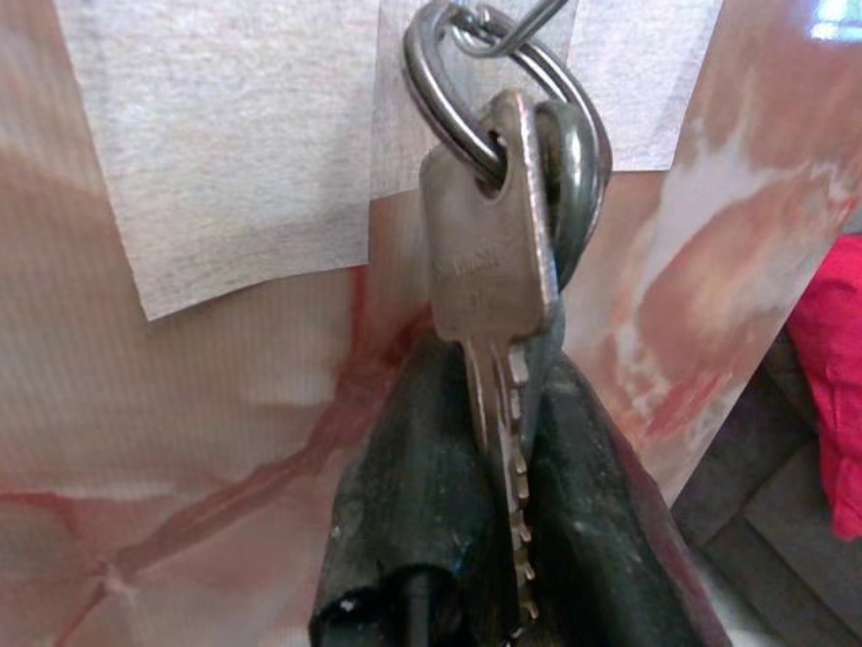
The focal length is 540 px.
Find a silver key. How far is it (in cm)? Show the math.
Position in the image: (492, 259)
Edge pixels: (481, 186), (533, 619)
Span in pixels = √((533 − 481)² + (619 − 186)²) = 436 px
Real span ≈ 5.2 cm
Distance from the camera = focal length × real span ÷ span in pixels = 540 × 5.2 ÷ 436 = 6.4 cm
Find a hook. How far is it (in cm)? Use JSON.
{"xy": [504, 46], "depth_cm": 7.4}
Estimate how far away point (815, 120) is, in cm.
13.2
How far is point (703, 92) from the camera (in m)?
0.108
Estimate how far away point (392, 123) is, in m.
0.076
